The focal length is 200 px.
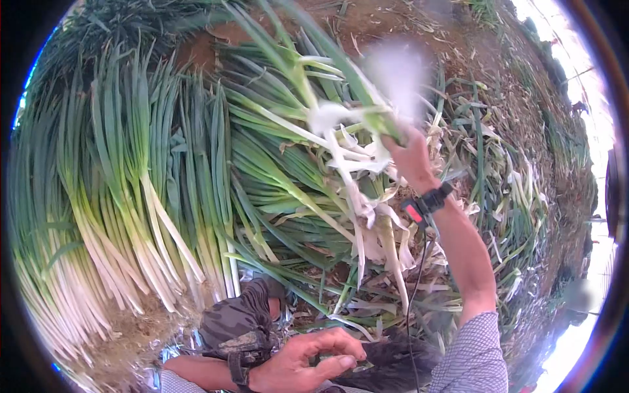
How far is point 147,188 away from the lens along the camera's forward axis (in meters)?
0.416

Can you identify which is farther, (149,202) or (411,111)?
(411,111)

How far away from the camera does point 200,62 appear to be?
63.0cm

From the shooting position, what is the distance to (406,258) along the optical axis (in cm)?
54.3

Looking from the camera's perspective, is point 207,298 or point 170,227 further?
point 207,298

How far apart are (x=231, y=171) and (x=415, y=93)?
816 mm

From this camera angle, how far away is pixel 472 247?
23.4 centimetres

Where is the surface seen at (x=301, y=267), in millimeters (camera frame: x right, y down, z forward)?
(-44, 253, 683)

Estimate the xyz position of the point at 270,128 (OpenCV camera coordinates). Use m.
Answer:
(-0.133, -0.208, 0.590)

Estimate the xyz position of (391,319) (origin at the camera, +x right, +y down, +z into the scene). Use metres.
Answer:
(0.284, 0.453, 0.595)

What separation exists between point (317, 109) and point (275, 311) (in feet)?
2.109

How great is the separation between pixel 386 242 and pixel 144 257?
0.719 meters

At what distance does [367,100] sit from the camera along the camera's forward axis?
13.61 inches

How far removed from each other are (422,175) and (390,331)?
581 mm

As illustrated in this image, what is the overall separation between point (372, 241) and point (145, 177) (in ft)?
2.248

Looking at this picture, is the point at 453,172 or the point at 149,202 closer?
the point at 149,202

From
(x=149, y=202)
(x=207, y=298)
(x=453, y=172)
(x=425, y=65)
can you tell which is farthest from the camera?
(x=425, y=65)

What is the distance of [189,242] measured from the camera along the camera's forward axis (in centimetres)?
56.5

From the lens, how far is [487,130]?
69.2cm

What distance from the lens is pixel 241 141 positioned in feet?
2.061

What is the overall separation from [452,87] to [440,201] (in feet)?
2.924

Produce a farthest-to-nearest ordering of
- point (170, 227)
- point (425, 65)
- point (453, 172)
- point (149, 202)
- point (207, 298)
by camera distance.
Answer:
point (425, 65) → point (453, 172) → point (207, 298) → point (170, 227) → point (149, 202)

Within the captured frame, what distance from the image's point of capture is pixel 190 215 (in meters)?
0.565
